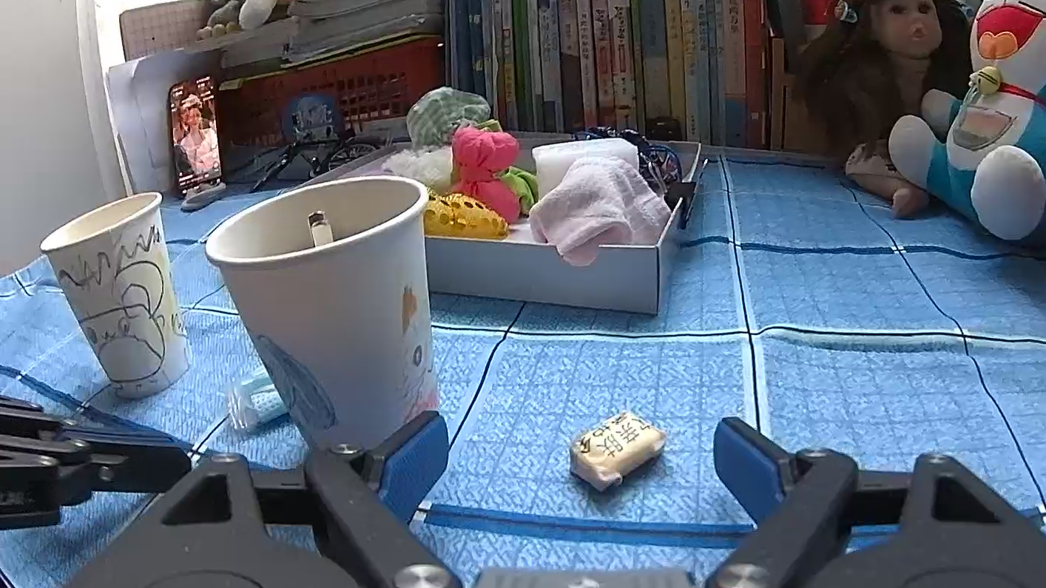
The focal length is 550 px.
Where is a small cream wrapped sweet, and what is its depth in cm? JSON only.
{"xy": [616, 459], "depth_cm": 16.6}
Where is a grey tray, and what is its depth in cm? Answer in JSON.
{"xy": [548, 269], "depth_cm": 26.8}
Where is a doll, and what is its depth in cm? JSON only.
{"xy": [888, 47], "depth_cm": 40.6}
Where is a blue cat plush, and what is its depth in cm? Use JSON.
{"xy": [1036, 114], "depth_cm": 26.3}
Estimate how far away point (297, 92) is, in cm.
60.7
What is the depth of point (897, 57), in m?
0.41
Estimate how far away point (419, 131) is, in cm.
44.6
